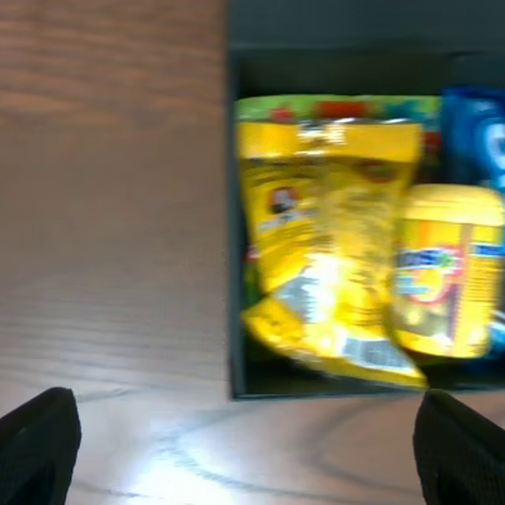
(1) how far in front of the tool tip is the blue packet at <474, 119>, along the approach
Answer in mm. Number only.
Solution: 217
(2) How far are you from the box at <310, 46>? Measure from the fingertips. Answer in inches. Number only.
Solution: 7.8
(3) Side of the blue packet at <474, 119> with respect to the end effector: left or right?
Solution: right
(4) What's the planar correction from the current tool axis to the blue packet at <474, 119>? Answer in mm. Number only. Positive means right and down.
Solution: [143, -23]
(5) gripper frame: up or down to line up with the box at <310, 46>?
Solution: up
